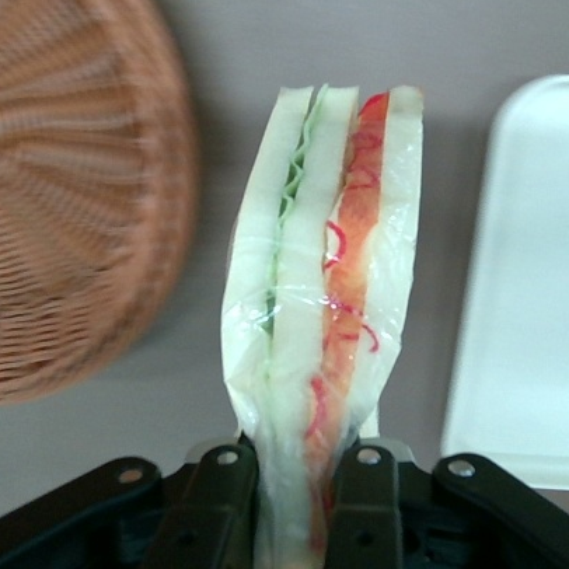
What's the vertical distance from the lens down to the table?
The camera is at 29.6 cm.
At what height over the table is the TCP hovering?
The tips are 16.2 cm up.
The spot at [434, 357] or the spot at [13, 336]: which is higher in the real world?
It's the spot at [13, 336].
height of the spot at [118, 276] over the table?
Its height is 2.6 cm.
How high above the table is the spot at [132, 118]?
Its height is 1.6 cm.
